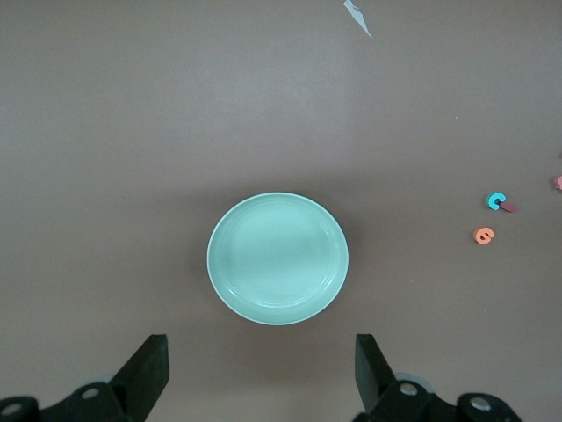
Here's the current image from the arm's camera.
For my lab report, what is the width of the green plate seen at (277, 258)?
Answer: 196 millimeters
